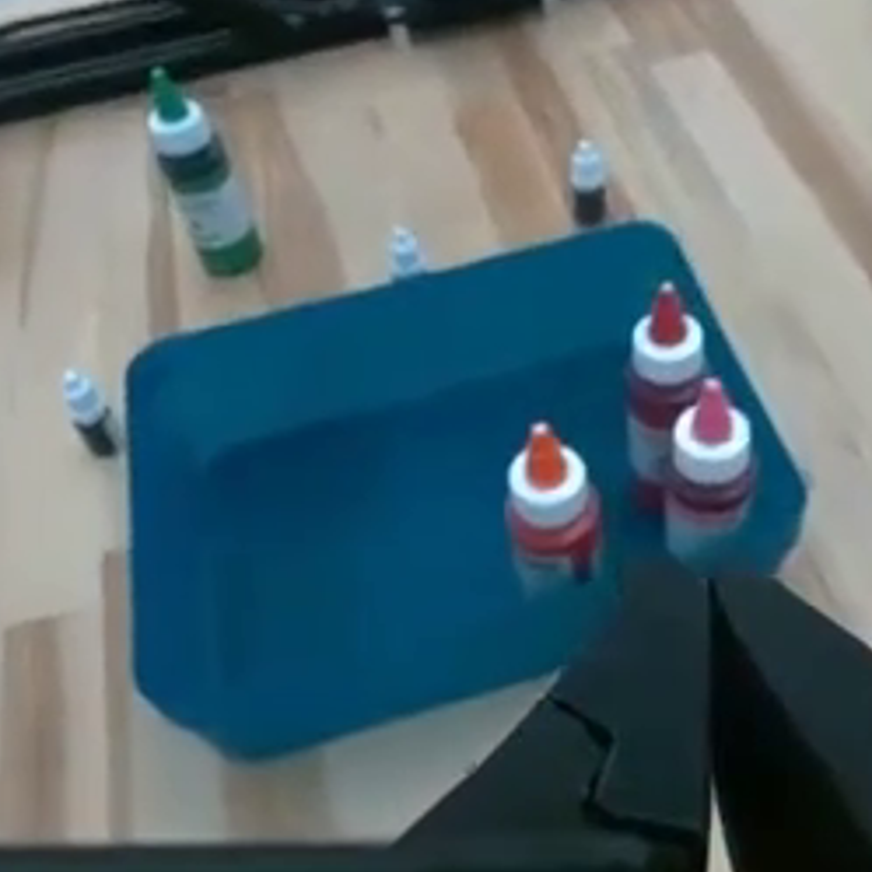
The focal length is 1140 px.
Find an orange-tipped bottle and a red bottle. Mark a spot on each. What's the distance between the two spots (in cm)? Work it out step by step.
Orange-tipped bottle: at (555, 513), depth ≈ 40.1 cm
Red bottle: at (670, 337), depth ≈ 43.8 cm
Offset in the image plane ≈ 7.7 cm
Depth offset = 43.8 − 40.1 = 3.7 cm
Total distance = √(offset in the image plane² + depth offset²) = √(7.7² + 3.7²) = 8.5 cm
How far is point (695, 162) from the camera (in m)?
0.673
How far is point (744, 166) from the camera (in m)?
0.667
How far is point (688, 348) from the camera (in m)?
0.440
